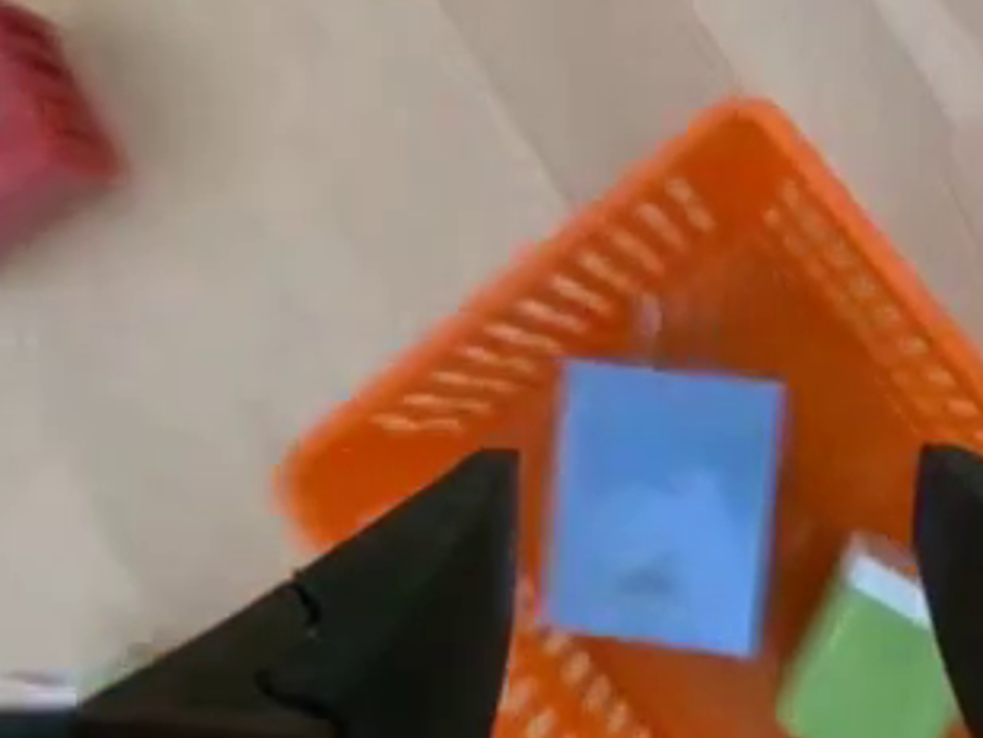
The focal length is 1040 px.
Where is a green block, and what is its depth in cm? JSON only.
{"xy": [866, 701], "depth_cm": 19.6}
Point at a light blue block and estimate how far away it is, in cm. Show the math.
Position in the image: (669, 434)
Edge pixels: (647, 640), (675, 374)
Size in the image = √((675 − 647)² + (640 − 374)²) = 267 px
True size ≈ 5.3 cm
Distance = focal length × true size / size in the image = 1040 × 5.3 / 267 = 20.6 cm
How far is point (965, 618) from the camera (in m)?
0.093
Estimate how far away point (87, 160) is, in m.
0.235
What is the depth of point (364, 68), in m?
0.241
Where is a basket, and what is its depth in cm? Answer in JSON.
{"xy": [723, 265], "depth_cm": 23.0}
